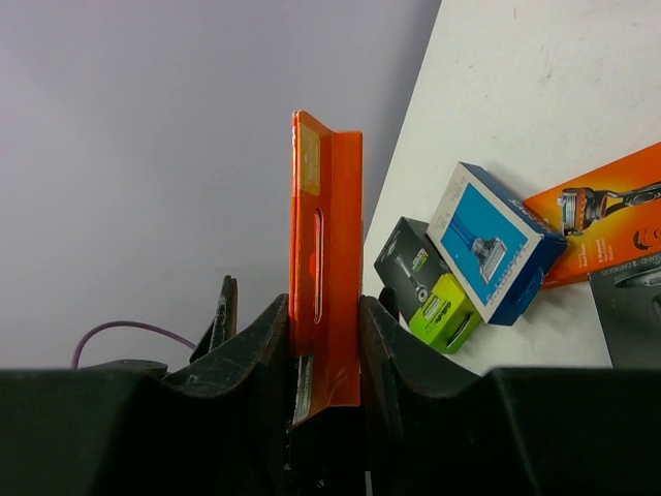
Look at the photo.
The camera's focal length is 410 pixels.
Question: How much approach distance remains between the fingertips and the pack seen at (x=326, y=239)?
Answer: Approximately 9 mm.

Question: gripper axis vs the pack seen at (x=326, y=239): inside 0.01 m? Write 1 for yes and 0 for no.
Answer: 0

